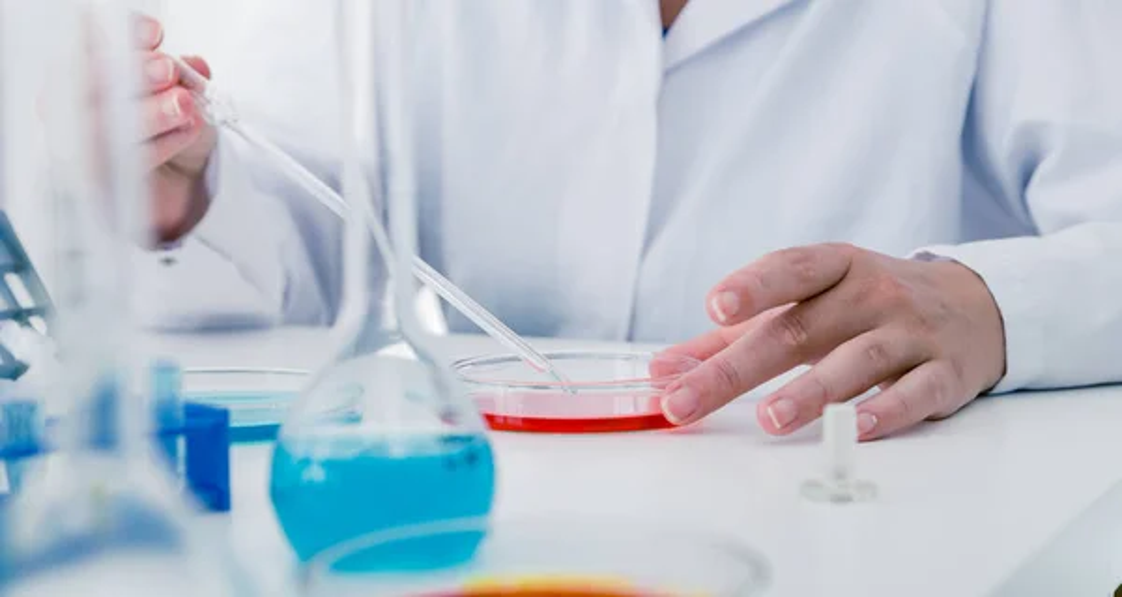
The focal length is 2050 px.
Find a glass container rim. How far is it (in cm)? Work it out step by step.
Location: (575, 356)
Endpoints: (453, 371), (700, 364)
Apparent span = sqrt((700 - 453)^2 + (371 - 364)^2) = 247 px
Physical span ≈ 10.2 cm
Depth = focal length * physical span / apparent span = 2050 * 10.2 / 247 = 84.7 cm
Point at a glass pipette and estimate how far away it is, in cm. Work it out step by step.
Location: (337, 206)
Endpoints: (172, 57), (565, 386)
Apparent span = sqrt((565 - 172)^2 + (386 - 57)^2) = 513 px
Physical span ≈ 21.1 cm
Depth = focal length * physical span / apparent span = 2050 * 21.1 / 513 = 84.3 cm
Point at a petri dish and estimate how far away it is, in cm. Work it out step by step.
Location: (576, 393)
Endpoints: (468, 392), (698, 364)
Apparent span = sqrt((698 - 468)^2 + (392 - 364)^2) = 232 px
Physical span ≈ 9.1 cm
Depth = focal length * physical span / apparent span = 2050 * 9.1 / 232 = 80.4 cm
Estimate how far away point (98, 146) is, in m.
0.520
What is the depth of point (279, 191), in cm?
120.8
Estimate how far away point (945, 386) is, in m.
0.802
